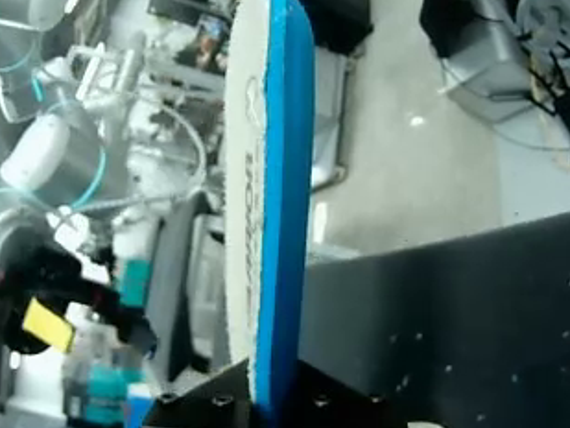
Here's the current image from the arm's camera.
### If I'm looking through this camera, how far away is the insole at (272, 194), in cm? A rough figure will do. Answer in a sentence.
The insole at (272, 194) has a depth from the camera of 8 centimeters.

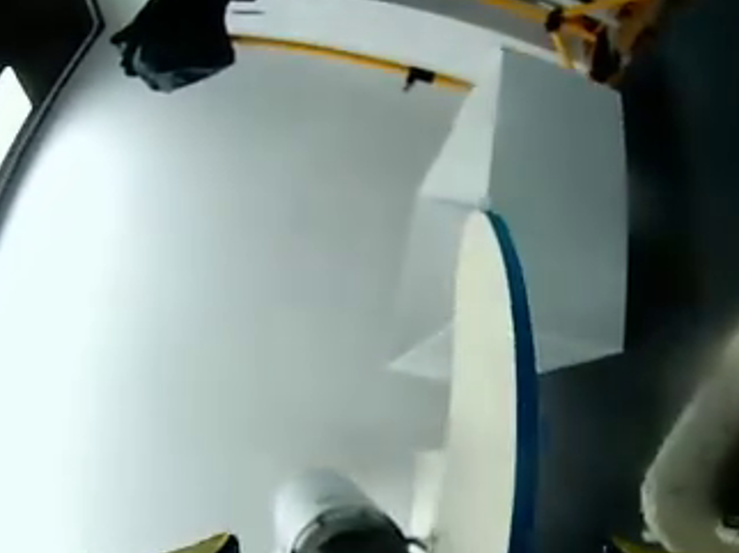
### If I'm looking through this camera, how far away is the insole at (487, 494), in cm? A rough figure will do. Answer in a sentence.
The insole at (487, 494) has a depth from the camera of 12 centimeters.

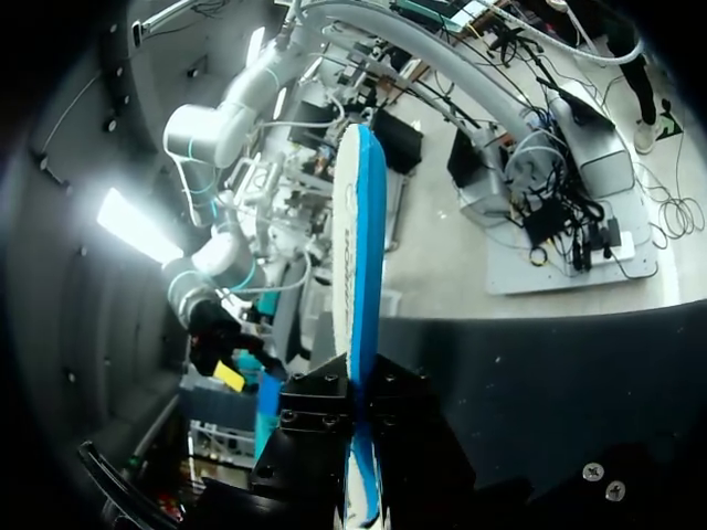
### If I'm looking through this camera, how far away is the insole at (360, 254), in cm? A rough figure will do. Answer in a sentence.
The insole at (360, 254) has a depth from the camera of 8 centimeters.

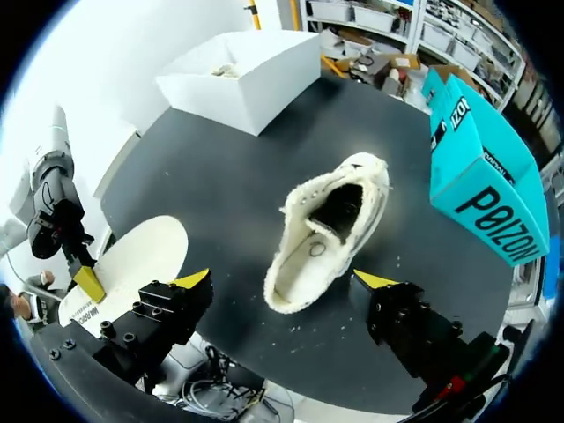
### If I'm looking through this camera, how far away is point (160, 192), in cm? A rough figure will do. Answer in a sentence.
Point (160, 192) has a depth from the camera of 34 centimeters.

